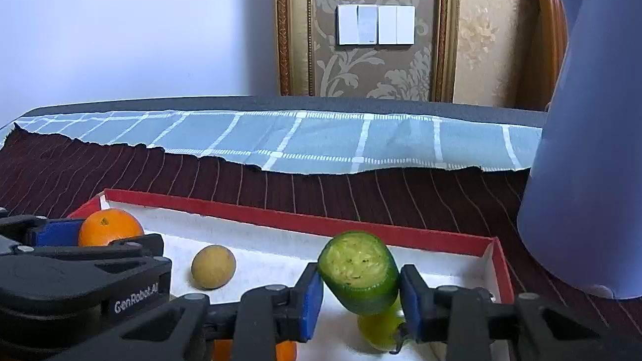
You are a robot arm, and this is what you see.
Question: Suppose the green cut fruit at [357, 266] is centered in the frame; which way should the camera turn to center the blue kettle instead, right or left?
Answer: right

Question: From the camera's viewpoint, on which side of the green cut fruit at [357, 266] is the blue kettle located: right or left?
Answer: right

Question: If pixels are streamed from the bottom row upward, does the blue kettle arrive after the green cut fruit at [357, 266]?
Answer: yes

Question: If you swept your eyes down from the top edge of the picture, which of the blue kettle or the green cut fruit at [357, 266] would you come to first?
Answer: the blue kettle

